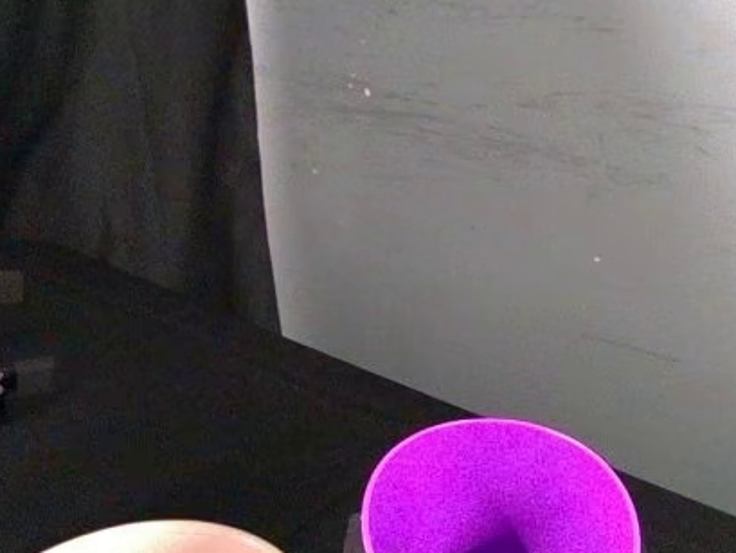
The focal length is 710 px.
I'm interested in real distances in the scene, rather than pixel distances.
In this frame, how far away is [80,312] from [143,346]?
0.329 ft

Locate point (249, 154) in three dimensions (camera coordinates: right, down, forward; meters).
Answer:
(-0.145, -0.151, 0.894)

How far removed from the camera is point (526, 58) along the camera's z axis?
2.404ft

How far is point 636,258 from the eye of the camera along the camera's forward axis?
71.4 cm

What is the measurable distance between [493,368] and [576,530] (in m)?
0.724

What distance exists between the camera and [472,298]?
857mm

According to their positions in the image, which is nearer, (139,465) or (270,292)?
(139,465)

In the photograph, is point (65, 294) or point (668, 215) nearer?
point (668, 215)

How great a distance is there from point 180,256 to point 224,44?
28.0 centimetres

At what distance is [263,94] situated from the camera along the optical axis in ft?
3.226

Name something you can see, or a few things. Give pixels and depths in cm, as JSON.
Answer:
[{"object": "cup", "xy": [501, 548], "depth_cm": 16.3}]

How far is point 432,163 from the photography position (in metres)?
0.841

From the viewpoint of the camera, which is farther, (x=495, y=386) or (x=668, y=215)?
(x=495, y=386)

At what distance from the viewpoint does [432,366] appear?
3.044 feet

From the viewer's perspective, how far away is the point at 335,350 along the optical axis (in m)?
1.032

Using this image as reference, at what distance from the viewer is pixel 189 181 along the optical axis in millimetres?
936

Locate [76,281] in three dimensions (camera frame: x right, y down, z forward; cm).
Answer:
(-29.7, 0.6, 75.9)

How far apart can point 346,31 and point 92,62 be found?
0.302 metres
